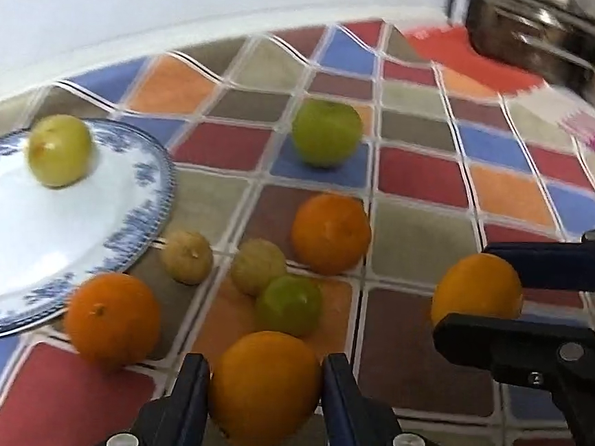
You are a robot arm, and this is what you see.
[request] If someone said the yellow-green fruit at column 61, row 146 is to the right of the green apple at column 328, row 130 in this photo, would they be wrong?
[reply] yes
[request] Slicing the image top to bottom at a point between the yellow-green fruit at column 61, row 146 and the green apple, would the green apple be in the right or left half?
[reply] right
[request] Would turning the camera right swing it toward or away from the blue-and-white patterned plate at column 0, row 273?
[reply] away from
